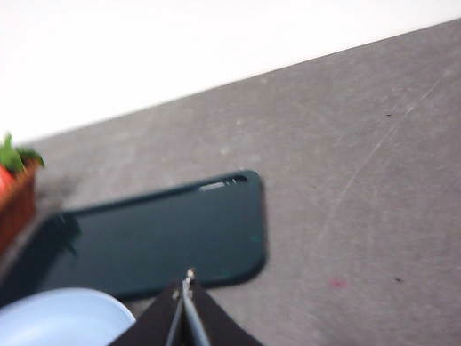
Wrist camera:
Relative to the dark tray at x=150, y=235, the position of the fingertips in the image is lower.
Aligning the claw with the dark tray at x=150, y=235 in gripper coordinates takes 3.3 centimetres to the left and 9.3 centimetres down.
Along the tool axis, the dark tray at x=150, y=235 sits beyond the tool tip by 25.7 centimetres.
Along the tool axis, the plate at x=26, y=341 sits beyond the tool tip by 16.6 centimetres.
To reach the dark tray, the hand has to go left.
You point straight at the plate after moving 13.0 centimetres to the left and 14.7 centimetres down.
